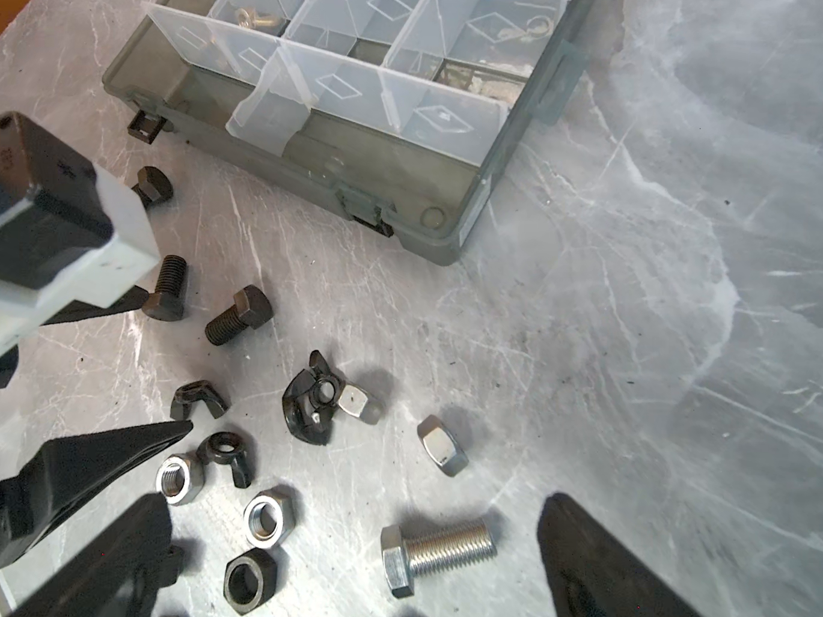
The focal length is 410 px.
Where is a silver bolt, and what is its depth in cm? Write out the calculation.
Position in the image: (437, 548)
Edges: (384, 564), (493, 545)
Size in pixels = √((493 − 384)² + (564 − 545)²) = 111 px
True size ≈ 4.9 cm
Distance from the camera = focal length × true size ÷ size in pixels = 410 × 4.9 ÷ 111 = 18.1 cm
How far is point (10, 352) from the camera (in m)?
0.150
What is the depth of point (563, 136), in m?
0.239
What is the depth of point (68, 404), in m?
0.287
